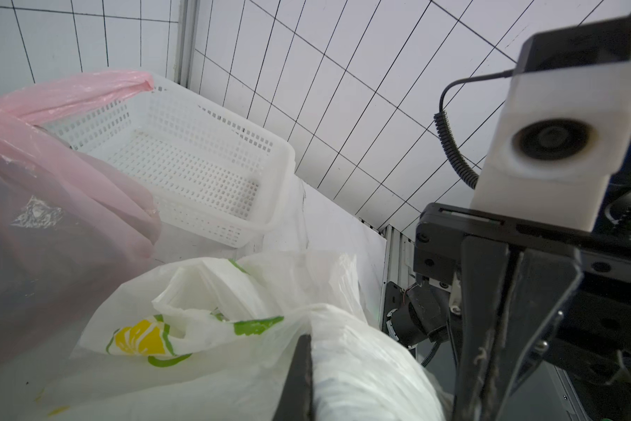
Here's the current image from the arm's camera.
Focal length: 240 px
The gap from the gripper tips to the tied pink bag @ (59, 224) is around 249 mm.
